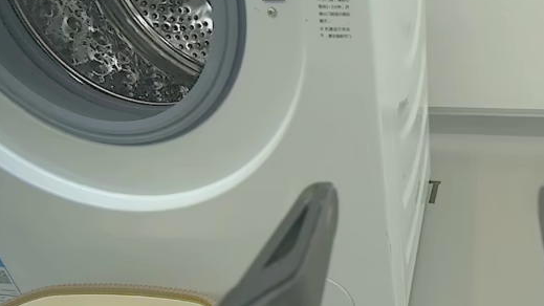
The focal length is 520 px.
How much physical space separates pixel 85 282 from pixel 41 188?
144 millimetres

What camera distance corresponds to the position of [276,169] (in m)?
0.575

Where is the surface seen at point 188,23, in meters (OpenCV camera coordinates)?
(-0.129, -0.209, 0.922)

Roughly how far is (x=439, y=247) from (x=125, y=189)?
1.631ft

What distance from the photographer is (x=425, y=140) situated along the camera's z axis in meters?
0.937

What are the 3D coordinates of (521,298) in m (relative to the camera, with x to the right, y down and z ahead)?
(0.367, 0.218, 0.708)

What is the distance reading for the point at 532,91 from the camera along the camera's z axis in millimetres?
1062

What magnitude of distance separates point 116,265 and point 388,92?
1.356 ft

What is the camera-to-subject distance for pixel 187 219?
25.41 inches

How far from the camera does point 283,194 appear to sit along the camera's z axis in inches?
23.18

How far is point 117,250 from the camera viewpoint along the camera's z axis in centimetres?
70.4

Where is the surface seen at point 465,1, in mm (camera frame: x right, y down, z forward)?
(389, -317, 1027)

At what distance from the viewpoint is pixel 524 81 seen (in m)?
1.057

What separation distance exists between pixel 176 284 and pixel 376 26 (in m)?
0.422

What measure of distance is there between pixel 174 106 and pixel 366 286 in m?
0.299

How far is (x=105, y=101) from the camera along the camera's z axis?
0.668m

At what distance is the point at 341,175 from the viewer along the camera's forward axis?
0.554m

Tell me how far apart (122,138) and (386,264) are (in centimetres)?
32.7
